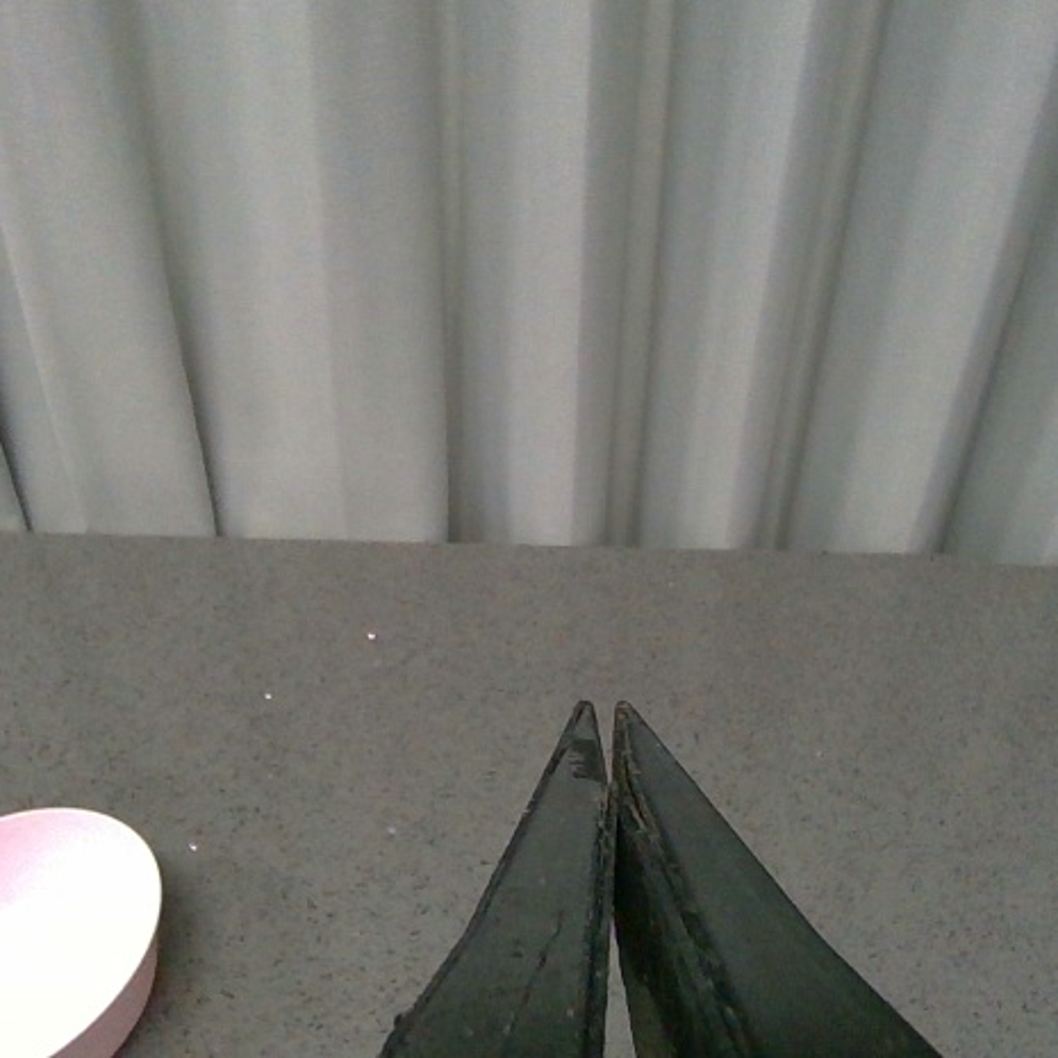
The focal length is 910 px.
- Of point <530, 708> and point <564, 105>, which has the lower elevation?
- point <530, 708>
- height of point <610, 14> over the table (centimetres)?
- about 35.2cm
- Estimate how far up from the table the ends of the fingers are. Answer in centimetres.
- about 29.5cm
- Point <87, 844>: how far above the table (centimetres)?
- about 3.8cm
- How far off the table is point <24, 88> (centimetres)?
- about 31.2cm
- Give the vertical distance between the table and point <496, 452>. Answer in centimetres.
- about 6.5cm
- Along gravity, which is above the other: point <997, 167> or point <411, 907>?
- point <997, 167>
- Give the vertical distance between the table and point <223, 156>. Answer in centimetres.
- about 27.2cm
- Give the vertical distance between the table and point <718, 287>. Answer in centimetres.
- about 19.1cm
